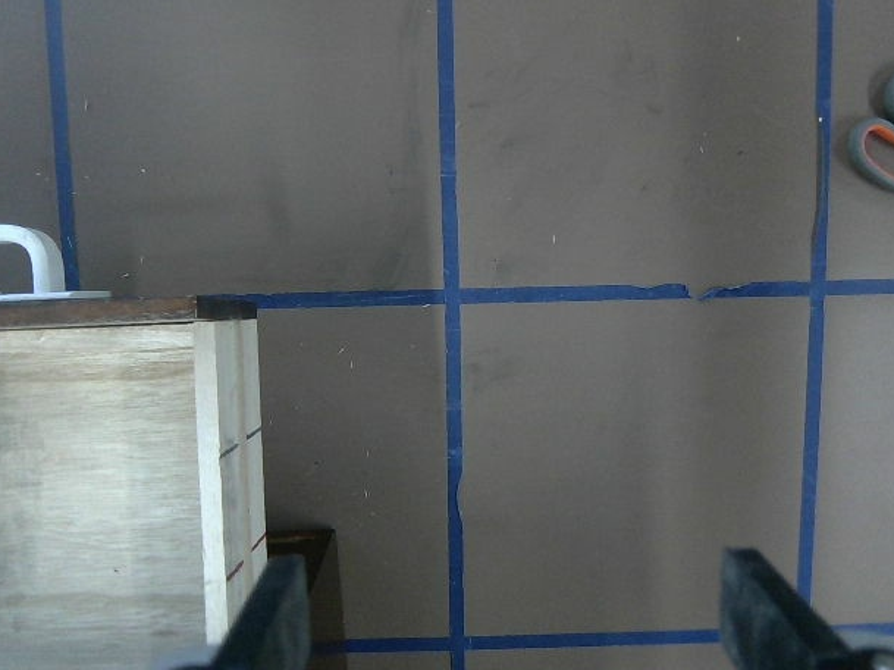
How far in front of the end effector tip, along its axis, is the handle located at (x=35, y=243)?

Around 13.9 centimetres

What vertical jog, in the end effector's frame, puts the fingertips in line with the handle located at (x=35, y=243)?

Up by 7.7 centimetres

Is the gripper to the left of the handle located at (x=35, y=243) in the image? Write 1 for yes and 0 for no.

0

